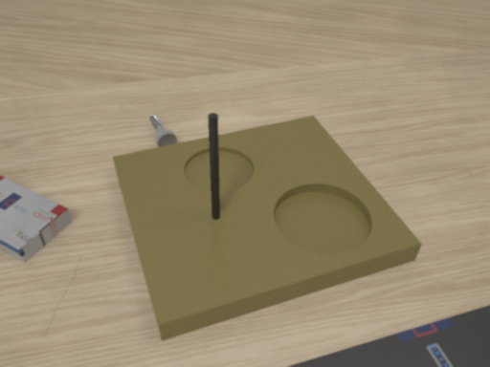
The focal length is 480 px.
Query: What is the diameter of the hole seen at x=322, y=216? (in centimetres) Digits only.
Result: 5.5
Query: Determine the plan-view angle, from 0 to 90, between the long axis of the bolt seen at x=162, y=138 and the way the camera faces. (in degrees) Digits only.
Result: 26
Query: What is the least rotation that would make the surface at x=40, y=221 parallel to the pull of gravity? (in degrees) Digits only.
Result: 89
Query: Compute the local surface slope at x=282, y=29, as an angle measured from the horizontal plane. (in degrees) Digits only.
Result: 0
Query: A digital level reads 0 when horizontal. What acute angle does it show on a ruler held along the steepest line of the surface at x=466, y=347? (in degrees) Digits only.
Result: 0
